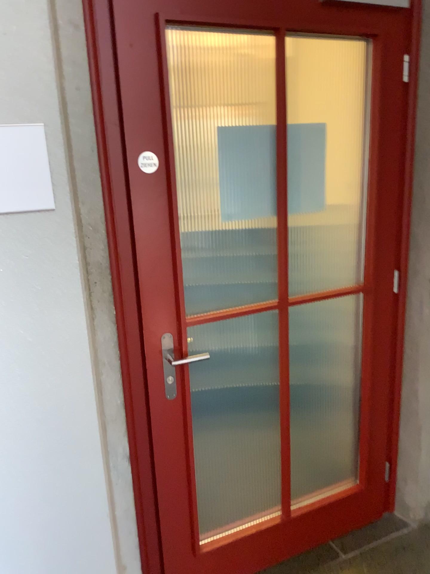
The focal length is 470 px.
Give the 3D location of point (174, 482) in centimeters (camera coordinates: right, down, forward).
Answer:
(-14, 70, 165)

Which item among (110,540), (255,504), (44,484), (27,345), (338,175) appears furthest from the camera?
(255,504)

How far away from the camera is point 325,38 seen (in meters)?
1.52

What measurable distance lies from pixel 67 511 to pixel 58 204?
922 millimetres

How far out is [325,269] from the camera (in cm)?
176

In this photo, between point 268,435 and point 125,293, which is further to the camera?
point 268,435

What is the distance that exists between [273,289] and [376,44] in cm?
90

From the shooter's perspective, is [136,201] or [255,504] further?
[255,504]

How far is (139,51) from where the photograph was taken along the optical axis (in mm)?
1307

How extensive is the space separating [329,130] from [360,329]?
30.5 inches

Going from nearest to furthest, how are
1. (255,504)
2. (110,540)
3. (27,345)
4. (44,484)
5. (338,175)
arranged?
(27,345), (44,484), (110,540), (338,175), (255,504)

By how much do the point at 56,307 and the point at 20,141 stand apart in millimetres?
439

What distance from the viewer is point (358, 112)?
1.70 metres

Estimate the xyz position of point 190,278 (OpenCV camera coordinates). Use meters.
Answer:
(-0.08, -0.01, 1.54)

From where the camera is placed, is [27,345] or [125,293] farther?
[125,293]

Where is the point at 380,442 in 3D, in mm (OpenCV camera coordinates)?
(722, 697, 2057)

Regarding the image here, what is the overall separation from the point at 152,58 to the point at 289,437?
4.63 feet

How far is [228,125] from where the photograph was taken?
1.50 m

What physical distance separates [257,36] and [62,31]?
612mm

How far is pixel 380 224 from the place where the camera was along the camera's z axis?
1800mm

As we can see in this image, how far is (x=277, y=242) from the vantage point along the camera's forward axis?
1.59 m

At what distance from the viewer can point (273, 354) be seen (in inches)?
66.8

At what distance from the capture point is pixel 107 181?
1365 millimetres
